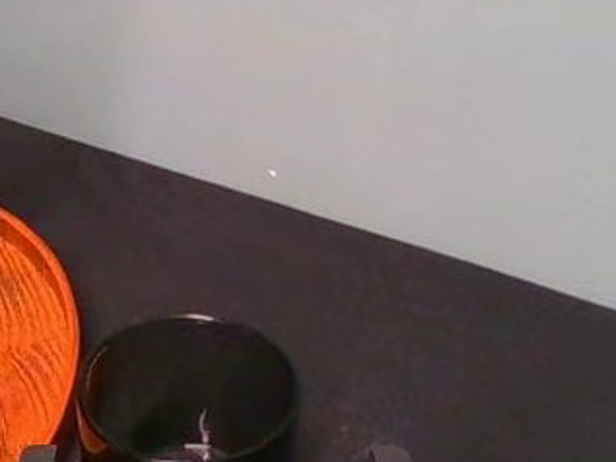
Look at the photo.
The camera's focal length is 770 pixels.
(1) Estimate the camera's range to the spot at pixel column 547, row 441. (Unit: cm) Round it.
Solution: 30 centimeters or so.
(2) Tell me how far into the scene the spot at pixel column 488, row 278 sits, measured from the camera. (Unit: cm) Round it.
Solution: Close to 39 centimeters.
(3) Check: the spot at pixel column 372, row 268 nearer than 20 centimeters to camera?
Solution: No
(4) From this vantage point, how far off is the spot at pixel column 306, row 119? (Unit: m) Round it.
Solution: Roughly 0.43 meters from the viewpoint.
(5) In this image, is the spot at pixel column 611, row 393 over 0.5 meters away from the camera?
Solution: No
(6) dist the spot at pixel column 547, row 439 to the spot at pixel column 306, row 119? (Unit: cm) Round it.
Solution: Approximately 21 centimeters.
